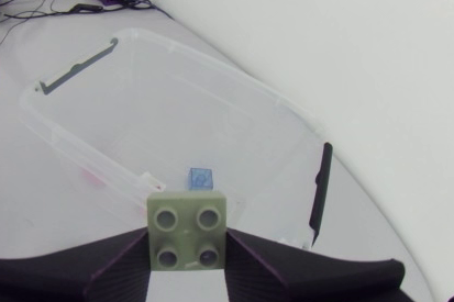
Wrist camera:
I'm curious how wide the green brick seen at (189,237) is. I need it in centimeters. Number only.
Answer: 3.0
